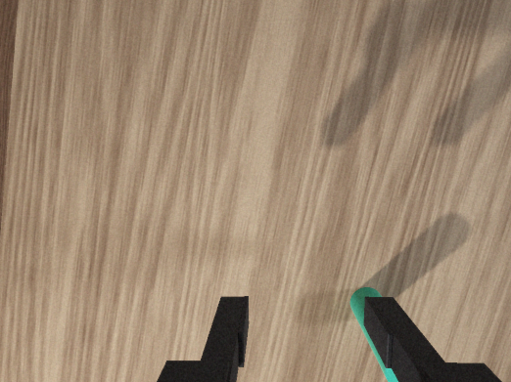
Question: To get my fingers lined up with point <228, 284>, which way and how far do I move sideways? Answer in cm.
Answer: 5.5 cm to the left, more or less.

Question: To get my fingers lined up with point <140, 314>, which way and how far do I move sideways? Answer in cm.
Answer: 13.3 cm to the left, more or less.

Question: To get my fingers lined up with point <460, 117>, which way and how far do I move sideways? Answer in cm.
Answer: 13.2 cm to the right, more or less.

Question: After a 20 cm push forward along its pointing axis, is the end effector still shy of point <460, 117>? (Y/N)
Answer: N

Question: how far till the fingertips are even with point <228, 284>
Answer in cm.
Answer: Roughly 9.2 cm.

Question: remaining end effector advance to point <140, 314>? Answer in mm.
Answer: 92 mm.

